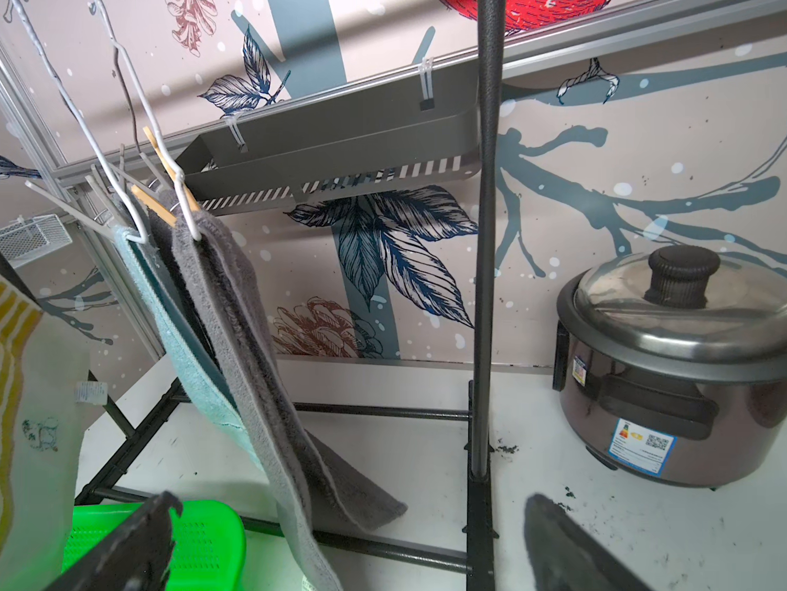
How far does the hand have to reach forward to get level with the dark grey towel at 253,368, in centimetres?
11.4 centimetres

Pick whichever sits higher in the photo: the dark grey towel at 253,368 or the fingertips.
the dark grey towel at 253,368

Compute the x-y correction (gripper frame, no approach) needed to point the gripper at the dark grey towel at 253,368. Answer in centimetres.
5.8 centimetres left and 3.7 centimetres down

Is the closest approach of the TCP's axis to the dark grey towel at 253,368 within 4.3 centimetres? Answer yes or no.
no

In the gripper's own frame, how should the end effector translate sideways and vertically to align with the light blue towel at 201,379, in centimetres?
13.3 centimetres left and 10.4 centimetres down

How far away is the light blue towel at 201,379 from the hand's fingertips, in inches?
10.1 inches

